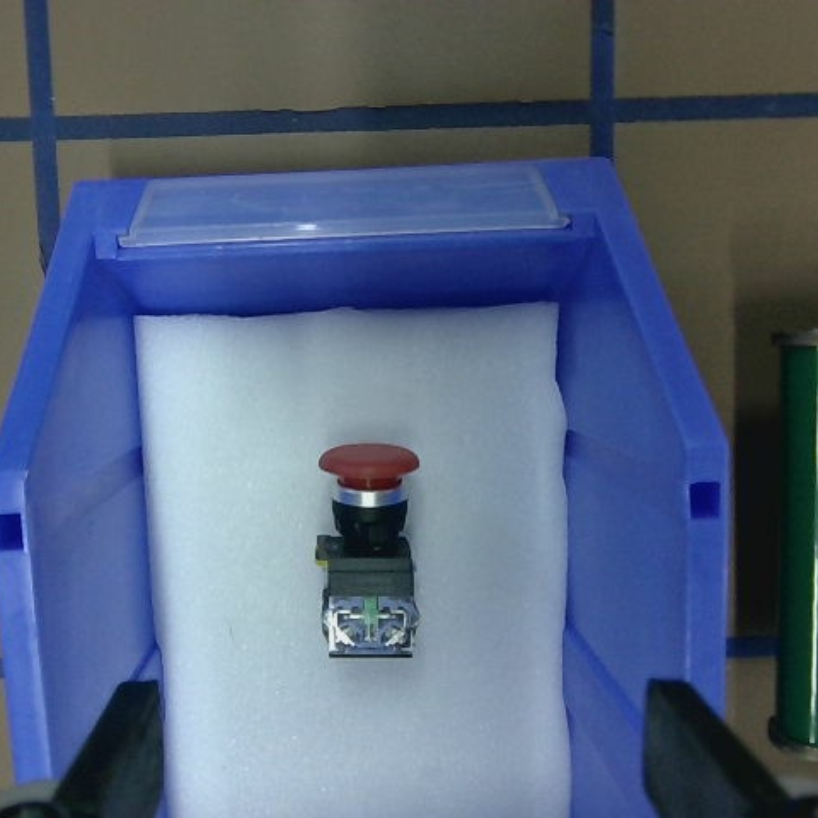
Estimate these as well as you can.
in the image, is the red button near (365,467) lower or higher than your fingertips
The red button near (365,467) is higher in the image.

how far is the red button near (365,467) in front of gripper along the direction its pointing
0.130 metres along the approach axis.

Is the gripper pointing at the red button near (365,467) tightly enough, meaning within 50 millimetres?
Yep

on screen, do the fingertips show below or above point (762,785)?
In the camera image, the fingertips are above point (762,785).

